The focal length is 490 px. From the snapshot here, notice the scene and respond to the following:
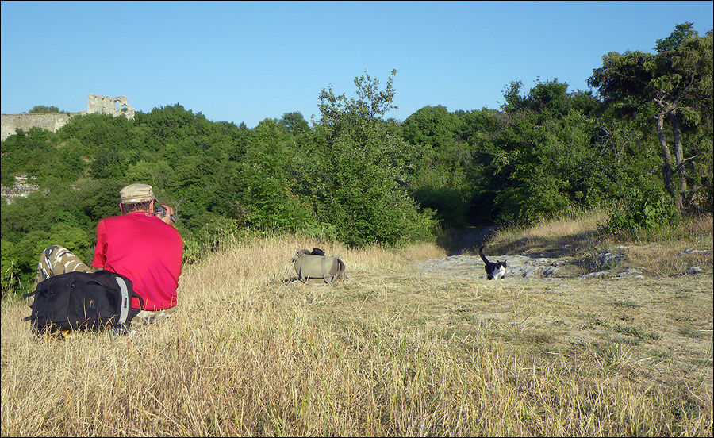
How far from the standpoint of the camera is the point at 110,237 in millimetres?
4055

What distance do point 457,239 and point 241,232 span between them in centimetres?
2662

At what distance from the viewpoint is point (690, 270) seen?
10.2 feet

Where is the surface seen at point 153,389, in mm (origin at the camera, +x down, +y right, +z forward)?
(1059, -1261, 3020)

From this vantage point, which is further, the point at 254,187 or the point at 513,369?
the point at 254,187

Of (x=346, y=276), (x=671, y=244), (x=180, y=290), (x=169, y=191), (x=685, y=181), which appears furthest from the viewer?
(x=169, y=191)

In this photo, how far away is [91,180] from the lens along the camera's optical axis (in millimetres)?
49844

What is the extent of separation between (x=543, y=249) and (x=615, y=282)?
737 centimetres

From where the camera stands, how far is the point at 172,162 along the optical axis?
5078 centimetres

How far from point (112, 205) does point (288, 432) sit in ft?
143

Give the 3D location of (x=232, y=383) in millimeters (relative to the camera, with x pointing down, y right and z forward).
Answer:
(1067, -810, 3158)

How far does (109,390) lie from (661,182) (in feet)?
35.0

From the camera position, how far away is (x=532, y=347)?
3797 millimetres

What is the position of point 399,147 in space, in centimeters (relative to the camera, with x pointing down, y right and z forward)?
(-447, 264, 3034)

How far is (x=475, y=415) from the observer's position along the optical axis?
2.67 m

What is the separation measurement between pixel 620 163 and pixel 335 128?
15.8 m

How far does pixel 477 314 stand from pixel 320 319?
5.34 feet

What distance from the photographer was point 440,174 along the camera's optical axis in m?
49.8

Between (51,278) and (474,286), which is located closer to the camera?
(51,278)

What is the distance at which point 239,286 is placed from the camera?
6742mm

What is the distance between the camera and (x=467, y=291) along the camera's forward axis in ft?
21.4

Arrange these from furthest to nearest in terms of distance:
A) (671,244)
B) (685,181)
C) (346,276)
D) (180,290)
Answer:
(346,276) > (180,290) > (671,244) > (685,181)

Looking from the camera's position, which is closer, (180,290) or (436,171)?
(180,290)
